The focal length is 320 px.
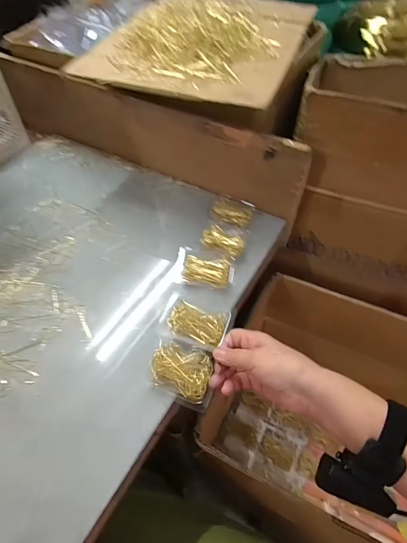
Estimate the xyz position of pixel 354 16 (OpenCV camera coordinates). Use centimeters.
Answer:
(52.9, -89.5, 113.6)

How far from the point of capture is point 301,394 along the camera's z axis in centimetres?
33.5

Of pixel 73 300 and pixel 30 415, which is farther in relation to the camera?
pixel 73 300

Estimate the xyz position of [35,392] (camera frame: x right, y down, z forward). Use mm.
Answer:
(-207, 149, 398)

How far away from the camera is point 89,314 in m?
0.472

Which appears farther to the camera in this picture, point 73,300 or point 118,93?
point 118,93

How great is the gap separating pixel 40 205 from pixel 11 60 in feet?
1.132

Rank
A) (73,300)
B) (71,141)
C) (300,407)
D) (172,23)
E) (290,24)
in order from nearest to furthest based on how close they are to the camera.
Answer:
(300,407), (73,300), (172,23), (290,24), (71,141)

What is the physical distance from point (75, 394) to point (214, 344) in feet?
0.596

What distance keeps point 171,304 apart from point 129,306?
0.206 ft

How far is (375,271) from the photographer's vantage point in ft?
2.133

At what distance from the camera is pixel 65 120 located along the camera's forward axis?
29.18 inches

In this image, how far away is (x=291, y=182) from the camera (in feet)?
1.767

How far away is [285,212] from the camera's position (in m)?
0.591

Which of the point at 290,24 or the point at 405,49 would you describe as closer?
the point at 290,24

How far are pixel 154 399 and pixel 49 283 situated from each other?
252 mm

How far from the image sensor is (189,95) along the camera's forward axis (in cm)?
47.8

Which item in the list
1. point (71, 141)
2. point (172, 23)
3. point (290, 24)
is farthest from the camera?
point (71, 141)

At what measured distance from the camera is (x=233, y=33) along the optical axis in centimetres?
57.2

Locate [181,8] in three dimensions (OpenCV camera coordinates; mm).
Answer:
(-39, -457, 561)

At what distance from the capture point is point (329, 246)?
2.133 ft

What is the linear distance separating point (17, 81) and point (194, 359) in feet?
2.432

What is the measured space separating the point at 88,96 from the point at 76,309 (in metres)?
0.456
